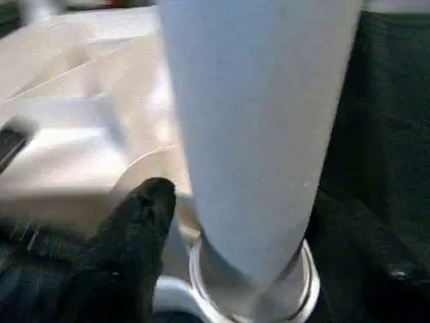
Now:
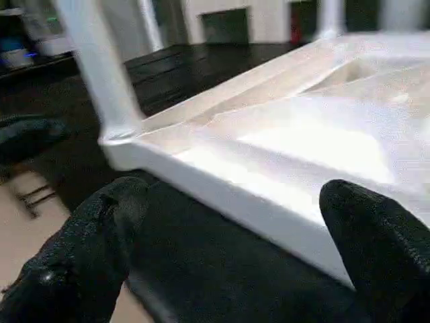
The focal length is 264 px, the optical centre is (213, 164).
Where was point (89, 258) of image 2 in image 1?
on the gripper
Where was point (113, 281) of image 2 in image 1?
on the gripper
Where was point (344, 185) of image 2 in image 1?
on the gripper
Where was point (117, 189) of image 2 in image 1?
on the gripper
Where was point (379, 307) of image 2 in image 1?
on the gripper
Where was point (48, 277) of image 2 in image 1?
on the gripper
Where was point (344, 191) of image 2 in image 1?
on the gripper
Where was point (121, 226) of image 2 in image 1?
on the gripper
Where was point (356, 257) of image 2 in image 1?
on the gripper
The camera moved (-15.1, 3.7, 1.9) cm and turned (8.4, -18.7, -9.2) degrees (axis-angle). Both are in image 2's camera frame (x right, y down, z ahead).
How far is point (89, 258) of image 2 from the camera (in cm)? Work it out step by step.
Same point in image 1: it moves with the camera, so can't triangulate
Estimated depth ≈ 6.3 cm
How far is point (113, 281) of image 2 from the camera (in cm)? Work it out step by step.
Same point in image 1: it moves with the camera, so can't triangulate
Estimated depth ≈ 7.3 cm
